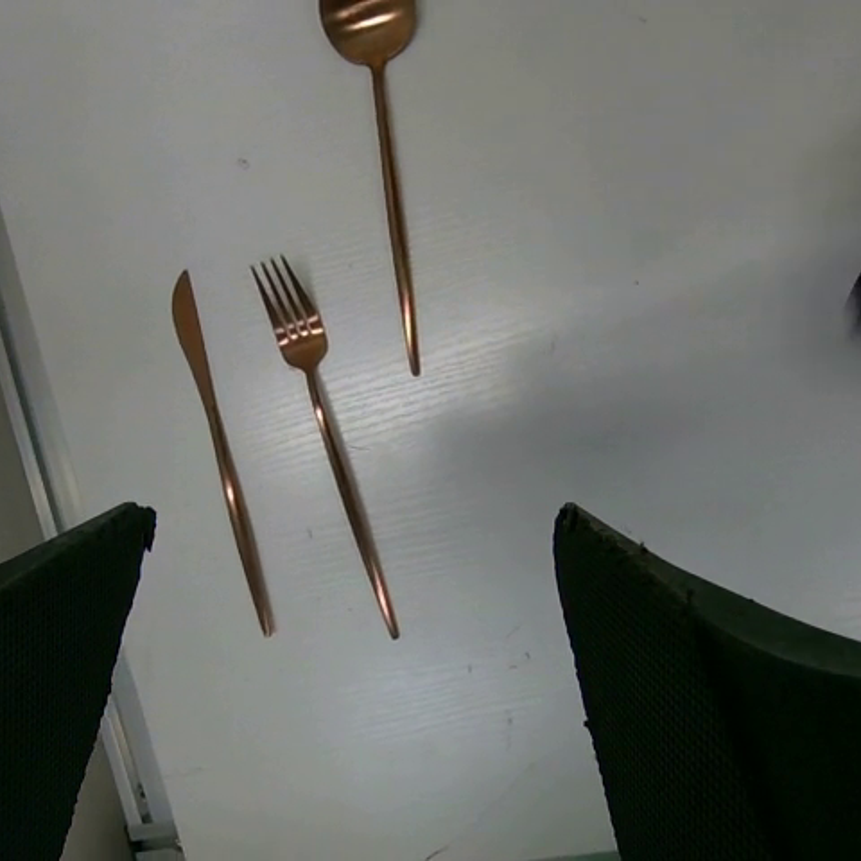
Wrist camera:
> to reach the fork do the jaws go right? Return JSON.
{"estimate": false}
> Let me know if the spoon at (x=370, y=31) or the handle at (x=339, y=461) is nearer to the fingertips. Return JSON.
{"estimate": "handle"}
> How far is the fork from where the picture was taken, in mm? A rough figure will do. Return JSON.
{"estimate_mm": 382}
